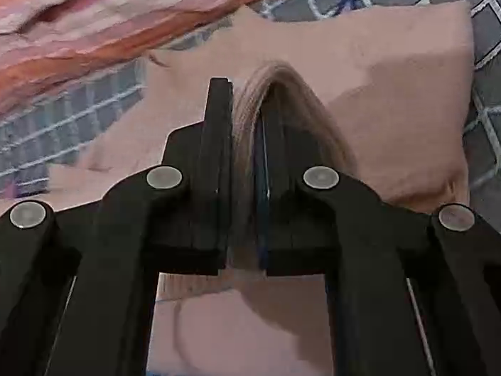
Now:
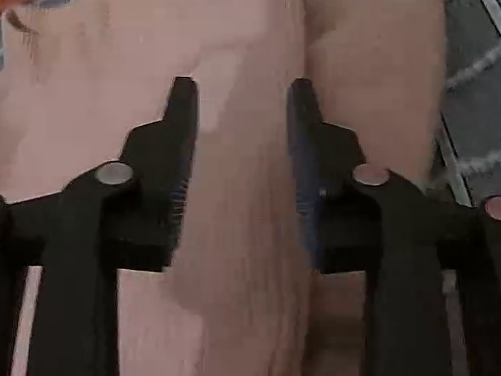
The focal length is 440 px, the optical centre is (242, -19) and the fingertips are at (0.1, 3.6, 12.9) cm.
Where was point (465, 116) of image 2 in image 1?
[487, 82]
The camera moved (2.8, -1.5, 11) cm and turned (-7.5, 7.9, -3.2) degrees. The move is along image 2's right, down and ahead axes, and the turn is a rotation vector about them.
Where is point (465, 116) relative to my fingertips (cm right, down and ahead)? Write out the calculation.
Match in image 1: (487, 82)
Lens distortion: significant, but it mostly cancels in the depth
Corrected for the turn = (487, 82) rotated by (7.5, -7.9, 3.2) degrees = (405, 29)
Shift in y = 29 − 116 = -87 px
Pixels from centre = 29 − (-19) = 48 px
Depth = (focal length × move down − pixels from centre × move ahead) / shift = (440 × (-1.5) − 48 × 11) / (-87) = (-660 − 528) / (-87) = -1188 / (-87) = 13.7 cm
Right of the camera ≈ 8.0 cm
Down from the camera ≈ 4.8 cm
From the fingertips = (right, down, depth) − fingertips = (8.0, 4.8, 13.7) − (0.1, 3.6, 12.9) = (7.9, 1.2, 0.8) cm
Between the fingers? no
